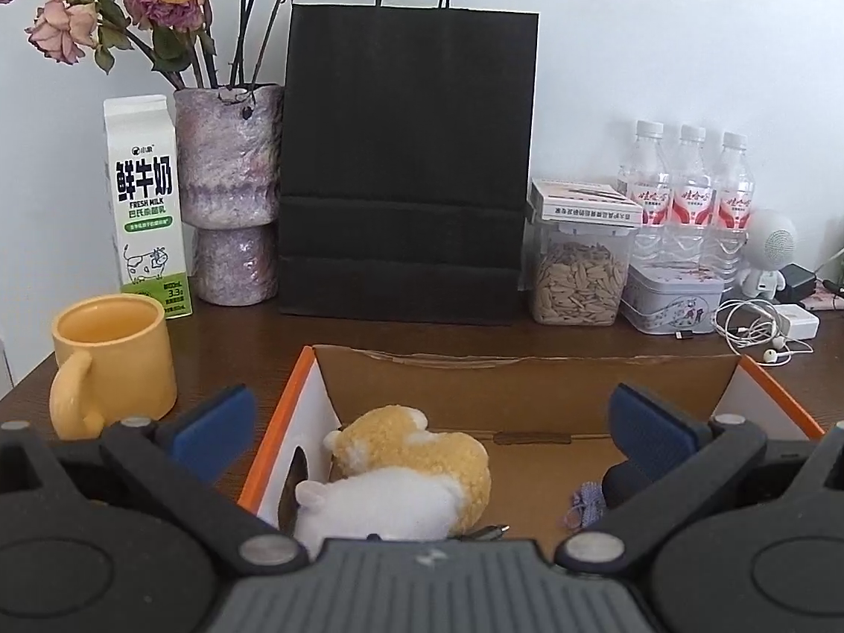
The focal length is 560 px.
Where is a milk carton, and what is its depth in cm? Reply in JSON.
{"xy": [140, 134], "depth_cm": 48.5}
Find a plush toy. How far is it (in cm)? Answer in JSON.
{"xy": [392, 434], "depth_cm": 30.8}
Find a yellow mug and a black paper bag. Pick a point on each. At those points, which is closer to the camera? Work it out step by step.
Yellow mug: pixel (115, 373), depth ~ 34.2 cm
Black paper bag: pixel (405, 107), depth ~ 54.0 cm
Comparison: 34.2 < 54.0
Answer: yellow mug
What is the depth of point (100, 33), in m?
0.447
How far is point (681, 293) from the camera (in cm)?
57.2
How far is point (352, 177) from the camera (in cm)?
55.7
